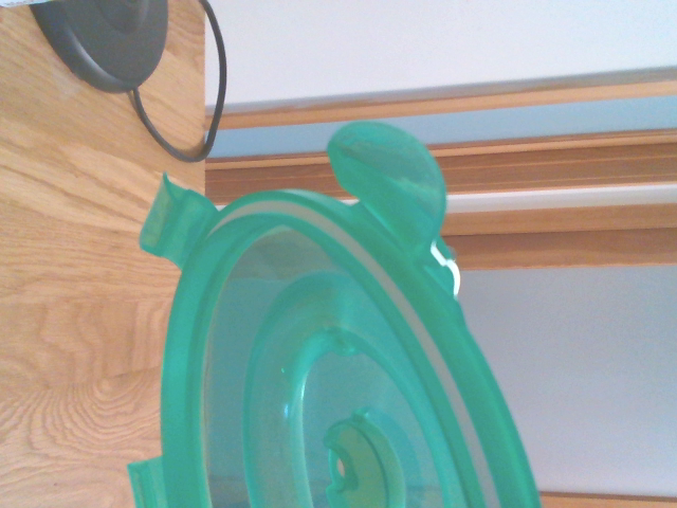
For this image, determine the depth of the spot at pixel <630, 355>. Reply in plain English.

2294 millimetres.

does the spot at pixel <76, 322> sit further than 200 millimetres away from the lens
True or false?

true

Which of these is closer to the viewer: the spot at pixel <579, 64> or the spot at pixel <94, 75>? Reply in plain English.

It looks like the spot at pixel <94, 75> is nearer.

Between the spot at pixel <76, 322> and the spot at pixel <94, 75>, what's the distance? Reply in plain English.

Best guess: 170 millimetres.

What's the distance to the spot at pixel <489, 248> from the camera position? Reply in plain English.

Depth: 2414 millimetres.

